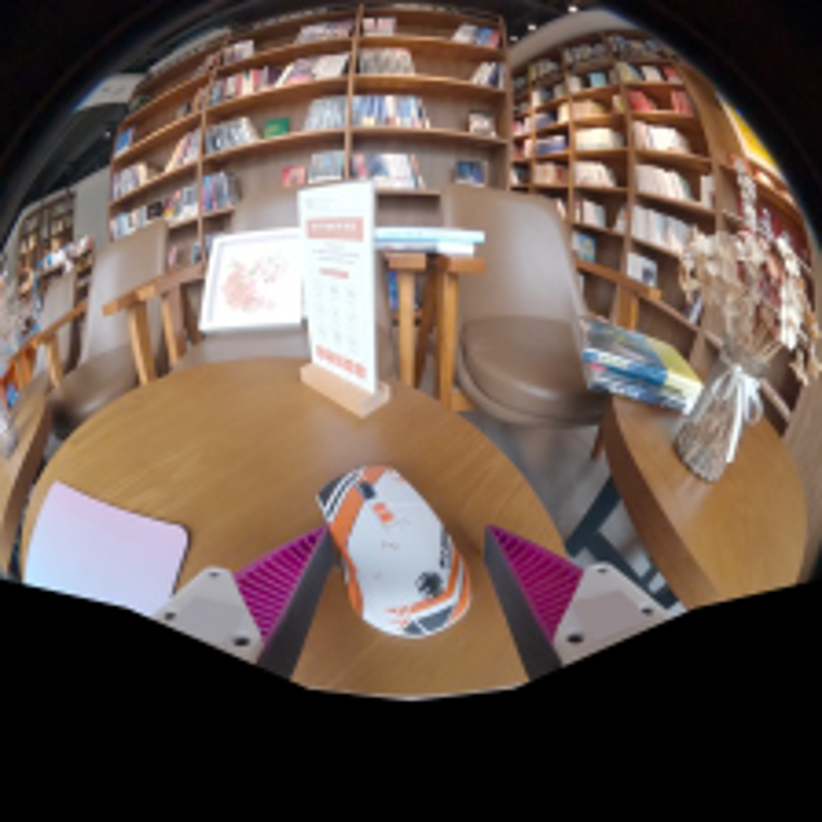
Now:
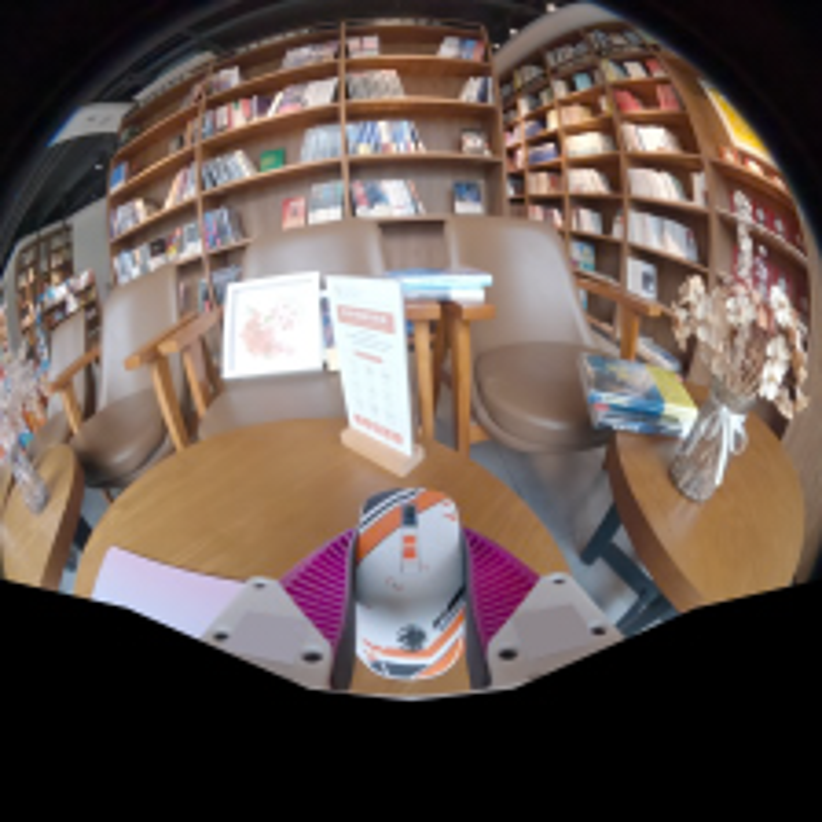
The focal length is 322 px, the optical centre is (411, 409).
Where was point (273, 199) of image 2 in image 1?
[273, 167]
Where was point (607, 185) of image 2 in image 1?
[613, 179]
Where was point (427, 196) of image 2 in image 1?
[429, 172]
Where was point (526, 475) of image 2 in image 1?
[510, 456]
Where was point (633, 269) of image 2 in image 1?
[633, 264]
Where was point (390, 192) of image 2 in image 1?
[391, 164]
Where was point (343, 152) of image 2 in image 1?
[347, 123]
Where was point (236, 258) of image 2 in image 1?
[230, 220]
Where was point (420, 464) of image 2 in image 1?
[384, 405]
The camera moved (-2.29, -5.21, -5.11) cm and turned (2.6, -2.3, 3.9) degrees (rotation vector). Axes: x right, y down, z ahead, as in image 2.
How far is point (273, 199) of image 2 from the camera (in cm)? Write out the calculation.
In image 1: (273, 167)
Lens distortion: too large to triangulate
Depth by eye ≈ 150.2 cm
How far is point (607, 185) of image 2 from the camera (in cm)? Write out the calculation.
In image 1: (613, 179)
Lens distortion: too large to triangulate
Depth by eye ≈ 162.0 cm
